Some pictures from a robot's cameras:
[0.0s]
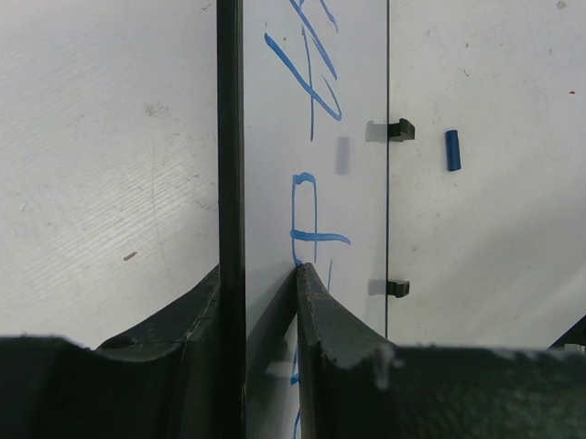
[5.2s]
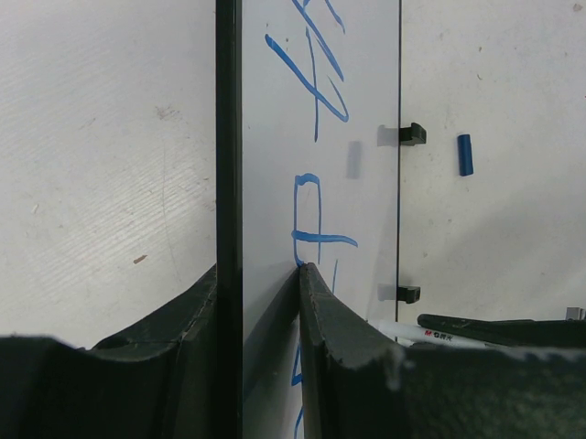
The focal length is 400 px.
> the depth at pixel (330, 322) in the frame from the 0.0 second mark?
8.7 cm
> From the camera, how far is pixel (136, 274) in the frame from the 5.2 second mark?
33.9 cm
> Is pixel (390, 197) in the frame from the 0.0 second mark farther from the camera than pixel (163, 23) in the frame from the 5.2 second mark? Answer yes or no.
yes
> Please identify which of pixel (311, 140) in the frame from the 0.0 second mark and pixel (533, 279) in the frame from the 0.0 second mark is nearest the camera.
pixel (311, 140) in the frame from the 0.0 second mark
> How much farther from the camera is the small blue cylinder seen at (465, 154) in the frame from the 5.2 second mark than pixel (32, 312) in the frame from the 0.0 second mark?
8.5 cm
